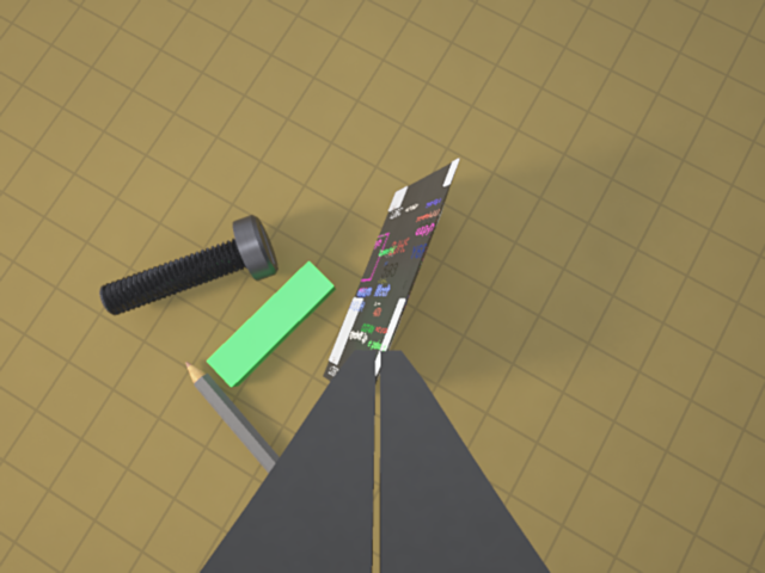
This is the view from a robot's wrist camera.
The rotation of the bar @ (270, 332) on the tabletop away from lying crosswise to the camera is 45 degrees.
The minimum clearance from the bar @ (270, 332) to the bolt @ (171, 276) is 0.6 cm.
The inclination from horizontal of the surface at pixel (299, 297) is 0 degrees.
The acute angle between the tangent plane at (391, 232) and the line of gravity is 22 degrees.
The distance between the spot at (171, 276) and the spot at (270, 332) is 5.2 cm.
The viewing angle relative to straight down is 9 degrees.
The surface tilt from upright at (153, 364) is 90 degrees.
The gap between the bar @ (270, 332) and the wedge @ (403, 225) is 1.0 cm.
